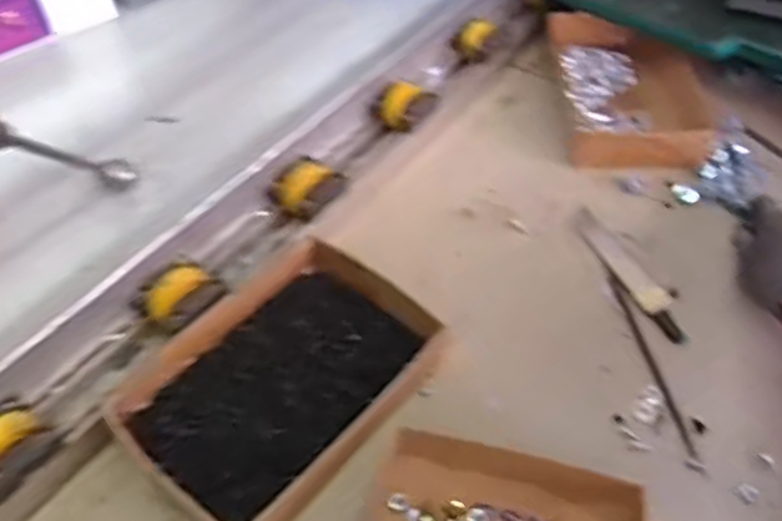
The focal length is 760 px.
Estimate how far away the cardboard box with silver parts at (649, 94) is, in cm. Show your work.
Opposite edges: (565, 115), (722, 115)
Real size ≈ 17.6 cm
Size in pixels = 722 − 565 = 157 px
Distance = focal length × real size / size in pixels = 760 × 17.6 / 157 = 85.2 cm
